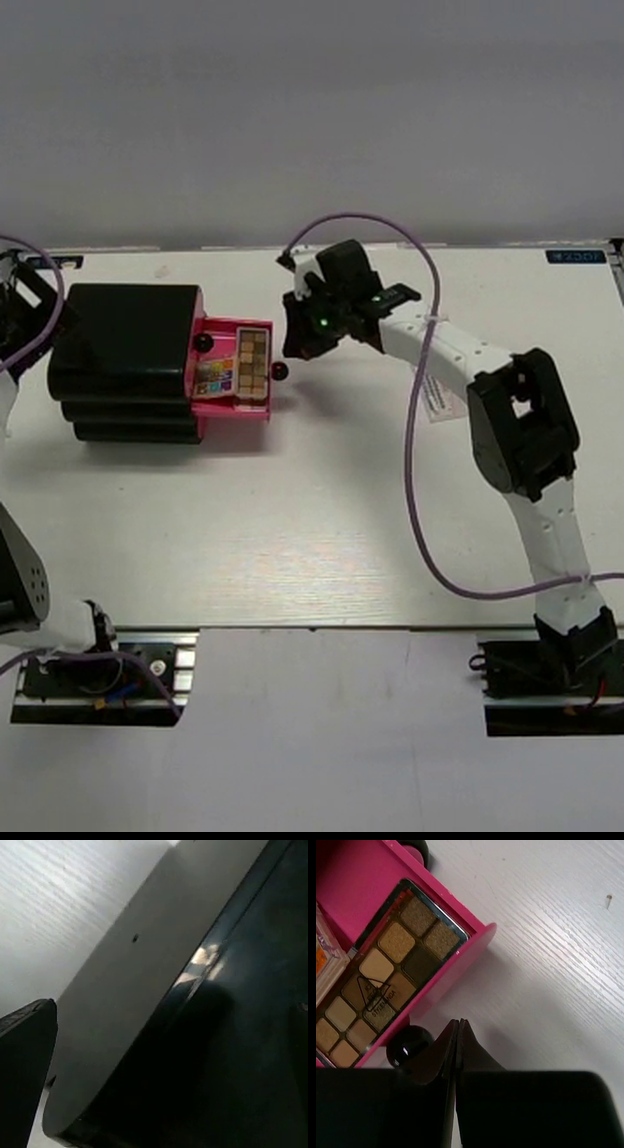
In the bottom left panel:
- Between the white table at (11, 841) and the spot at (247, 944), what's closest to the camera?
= spot at (247, 944)
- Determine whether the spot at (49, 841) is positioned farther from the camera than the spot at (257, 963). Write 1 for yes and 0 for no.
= 1
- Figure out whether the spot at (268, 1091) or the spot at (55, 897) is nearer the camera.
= spot at (268, 1091)
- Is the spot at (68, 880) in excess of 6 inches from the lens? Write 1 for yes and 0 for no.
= 1
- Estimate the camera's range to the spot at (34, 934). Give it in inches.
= 12.5
